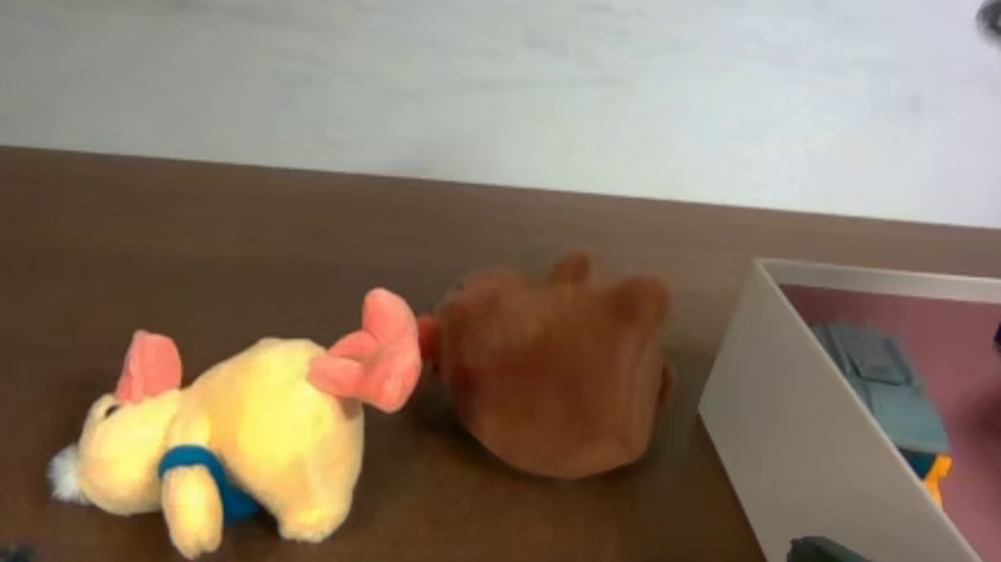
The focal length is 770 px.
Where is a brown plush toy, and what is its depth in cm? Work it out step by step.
Position in the image: (543, 356)
Endpoints: (448, 390), (661, 351)
Span in the image = √((661 - 448)² + (390 - 351)²) = 217 px
Physical span ≈ 9.6 cm
Depth = focal length · physical span / span in the image = 770 · 9.6 / 217 = 34.1 cm
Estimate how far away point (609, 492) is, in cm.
35.0
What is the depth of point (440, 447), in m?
0.36
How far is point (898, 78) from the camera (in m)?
0.60
